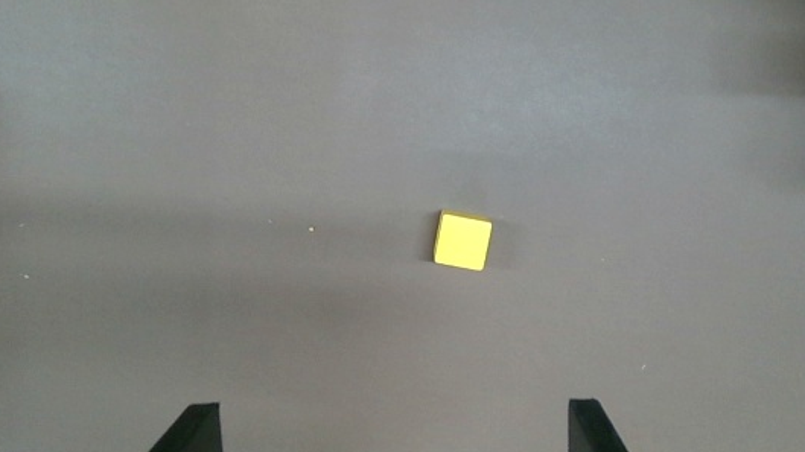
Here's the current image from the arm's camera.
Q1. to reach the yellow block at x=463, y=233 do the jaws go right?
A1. yes

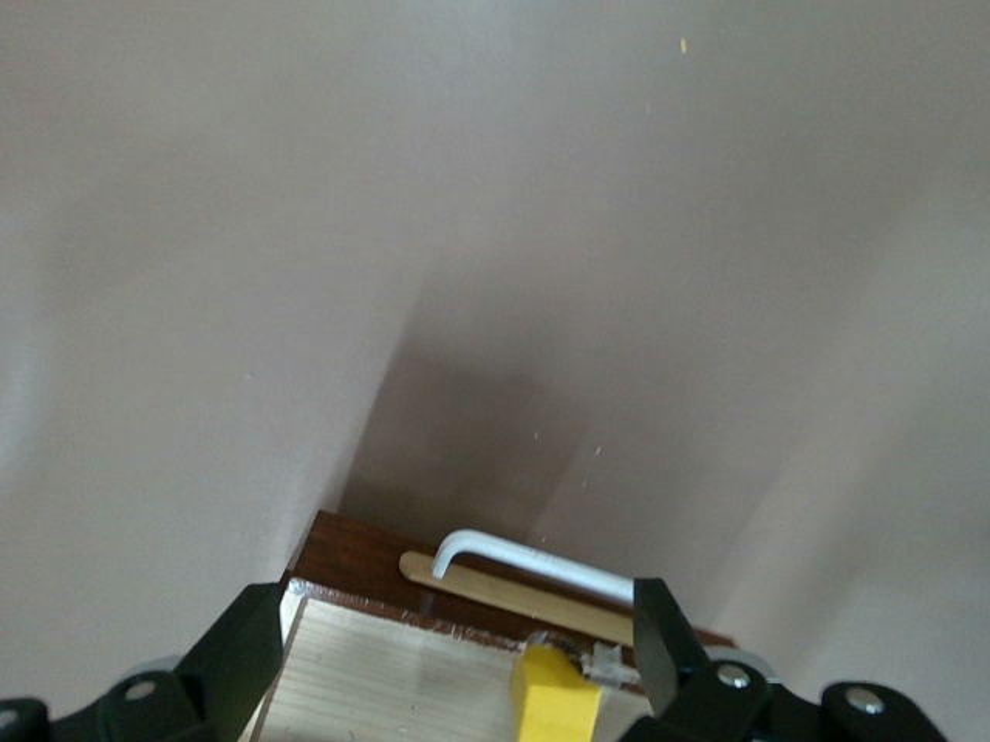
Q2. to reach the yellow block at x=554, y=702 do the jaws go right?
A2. yes

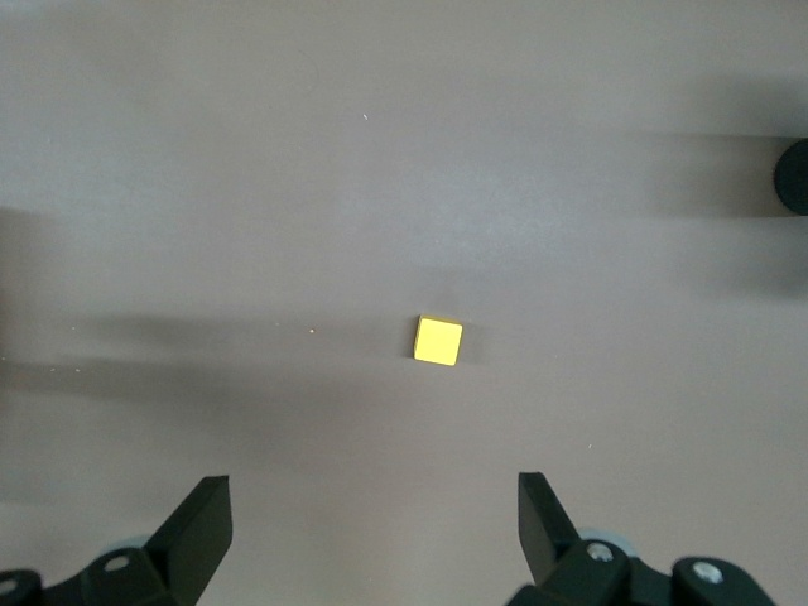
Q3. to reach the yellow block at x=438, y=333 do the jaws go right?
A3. yes

